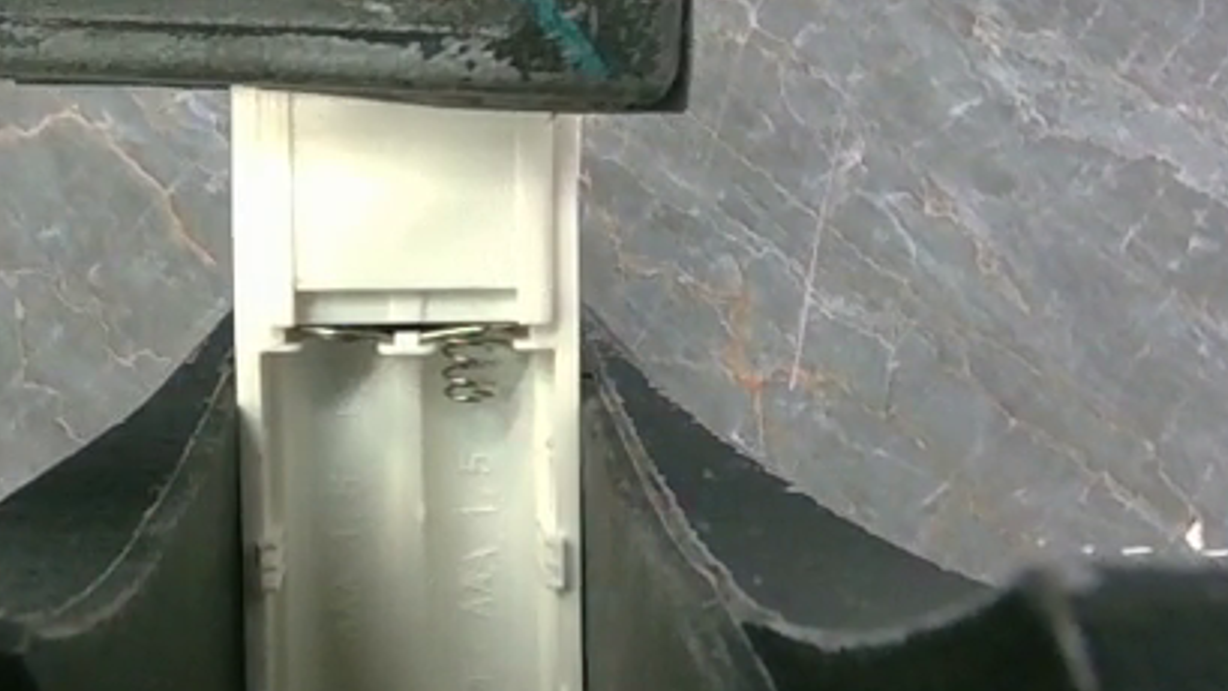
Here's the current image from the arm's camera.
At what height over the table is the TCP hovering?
24.3 cm
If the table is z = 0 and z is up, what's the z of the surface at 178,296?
0.0 cm
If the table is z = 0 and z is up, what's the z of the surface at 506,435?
26.8 cm
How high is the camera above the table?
38.7 cm
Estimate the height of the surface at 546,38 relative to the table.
29.8 cm
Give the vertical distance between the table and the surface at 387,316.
27.6 cm
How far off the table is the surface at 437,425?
26.9 cm
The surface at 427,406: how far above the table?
26.9 cm
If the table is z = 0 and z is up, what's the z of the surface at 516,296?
27.6 cm
